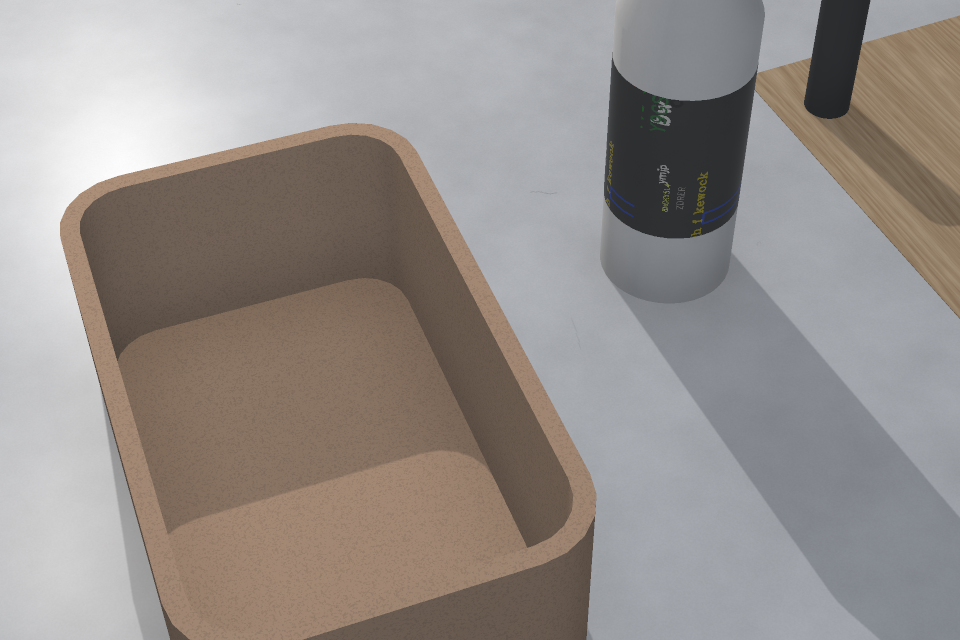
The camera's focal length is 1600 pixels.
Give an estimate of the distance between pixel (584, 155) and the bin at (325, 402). It comes to 20.2 cm.
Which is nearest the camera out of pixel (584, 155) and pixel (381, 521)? Pixel (381, 521), I think.
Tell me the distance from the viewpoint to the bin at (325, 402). Roughly 67.9 cm from the viewpoint.
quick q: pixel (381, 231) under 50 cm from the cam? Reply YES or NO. NO
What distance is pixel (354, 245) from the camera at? About 71.6 cm from the camera.
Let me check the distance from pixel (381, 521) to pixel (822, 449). Around 18.5 cm.
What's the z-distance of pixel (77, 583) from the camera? Roughly 61.9 cm from the viewpoint.
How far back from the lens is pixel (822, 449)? 66.2 cm from the camera.
